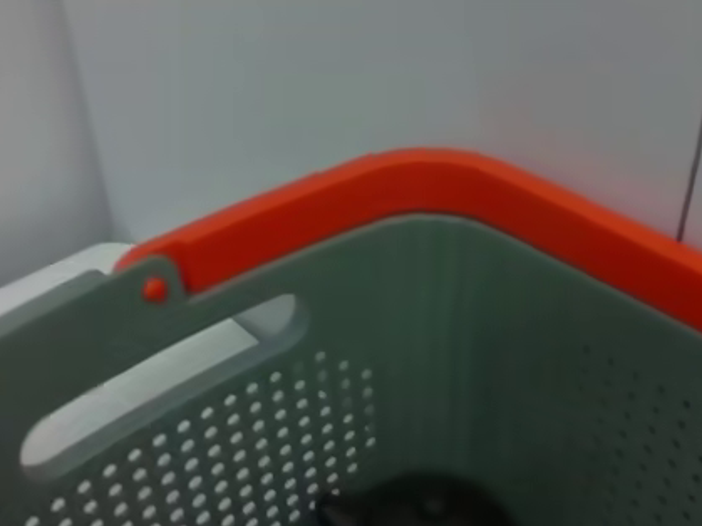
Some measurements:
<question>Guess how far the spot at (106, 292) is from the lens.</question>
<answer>It's 33.2 cm away.</answer>
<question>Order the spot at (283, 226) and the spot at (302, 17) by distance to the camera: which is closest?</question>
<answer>Pretty sure it's the spot at (283, 226).</answer>
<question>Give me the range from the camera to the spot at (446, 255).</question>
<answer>Somewhere near 39.9 cm.</answer>
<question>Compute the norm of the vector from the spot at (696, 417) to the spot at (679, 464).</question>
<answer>Around 2.7 cm, point to point.</answer>
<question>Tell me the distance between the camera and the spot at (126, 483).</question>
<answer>The camera is 37.8 cm from the spot at (126, 483).</answer>
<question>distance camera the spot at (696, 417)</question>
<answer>35.0 cm.</answer>
